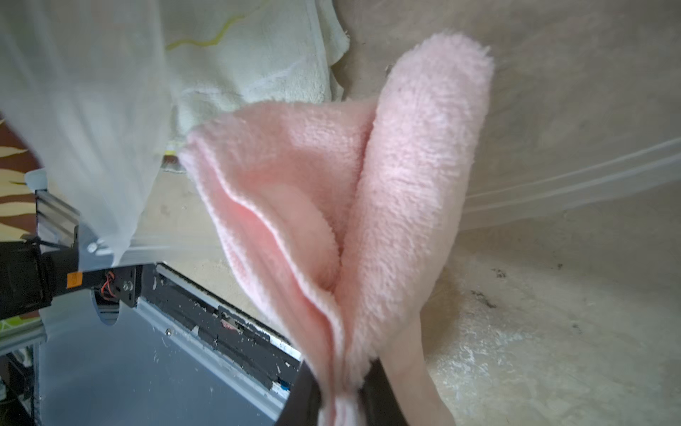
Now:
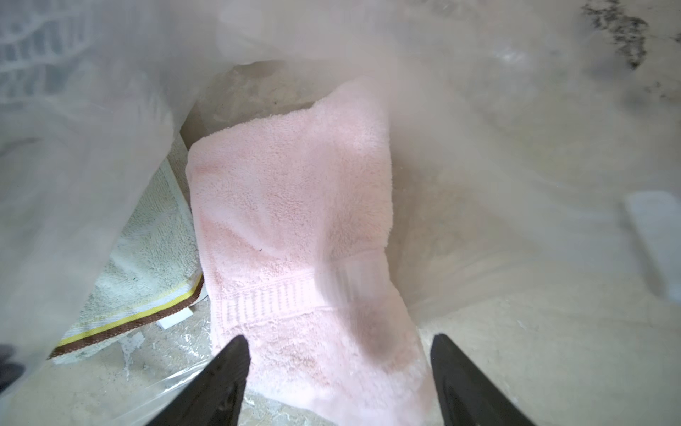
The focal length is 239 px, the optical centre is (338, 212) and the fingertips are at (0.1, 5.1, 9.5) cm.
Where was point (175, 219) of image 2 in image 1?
[311, 65]
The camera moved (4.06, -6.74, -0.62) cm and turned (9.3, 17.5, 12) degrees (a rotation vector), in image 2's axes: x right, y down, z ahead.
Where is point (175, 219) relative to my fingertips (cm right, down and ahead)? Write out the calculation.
Same point in image 1: (311, 65)
Lens distortion: small, but non-square pixels can throw off triangulation
Depth by eye ≈ 18.5 cm
Right of the camera = (x - centre x) × depth / focal length = (175 - 338) × 18.5 / 239 = -12.6 cm
Down from the camera = (y - centre y) × depth / focal length = (219 - 212) × 18.5 / 239 = 0.5 cm
Offset = (right, down, depth) - fingertips = (-12.6, 0.5, 18.5) - (0.1, 5.1, 9.5) = (-12.7, -4.6, 9.0) cm
Is that point where the fingertips would close? no
